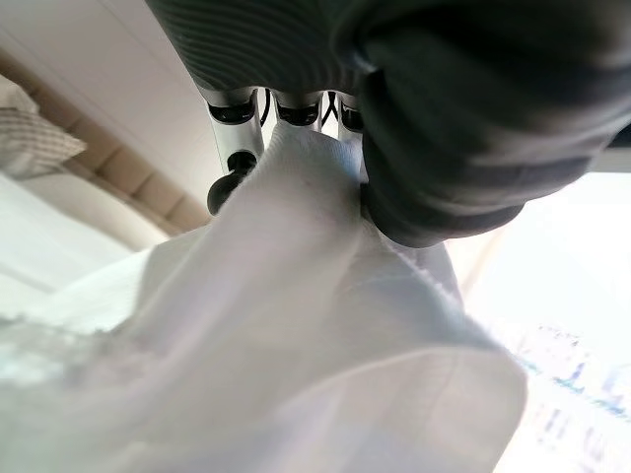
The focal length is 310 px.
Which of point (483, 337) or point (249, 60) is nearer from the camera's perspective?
point (249, 60)

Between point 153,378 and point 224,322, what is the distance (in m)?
0.023

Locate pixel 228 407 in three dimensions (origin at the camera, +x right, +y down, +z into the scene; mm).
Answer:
(-28, 44, 91)

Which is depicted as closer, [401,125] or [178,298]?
[401,125]

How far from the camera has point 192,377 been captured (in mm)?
90

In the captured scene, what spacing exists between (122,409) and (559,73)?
0.117 meters

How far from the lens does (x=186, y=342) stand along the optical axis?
0.086 m

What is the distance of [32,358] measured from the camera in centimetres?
9.0

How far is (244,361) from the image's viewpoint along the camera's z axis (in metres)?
0.094

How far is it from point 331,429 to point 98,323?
0.082 metres

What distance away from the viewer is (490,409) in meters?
0.128

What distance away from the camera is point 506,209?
71mm

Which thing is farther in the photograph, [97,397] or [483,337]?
[483,337]

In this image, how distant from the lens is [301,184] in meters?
0.097

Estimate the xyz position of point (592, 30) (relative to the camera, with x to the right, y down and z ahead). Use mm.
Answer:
(30, -26, 34)

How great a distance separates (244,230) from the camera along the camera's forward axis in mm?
90

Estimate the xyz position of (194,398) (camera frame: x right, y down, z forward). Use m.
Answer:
(-0.038, 0.041, 0.090)

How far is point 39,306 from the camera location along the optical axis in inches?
4.15

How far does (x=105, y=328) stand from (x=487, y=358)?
0.130 meters

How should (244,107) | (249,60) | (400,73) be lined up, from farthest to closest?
1. (244,107)
2. (249,60)
3. (400,73)

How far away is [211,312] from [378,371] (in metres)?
0.063

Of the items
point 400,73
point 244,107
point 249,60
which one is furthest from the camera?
point 244,107

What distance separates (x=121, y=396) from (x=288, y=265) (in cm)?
5.8
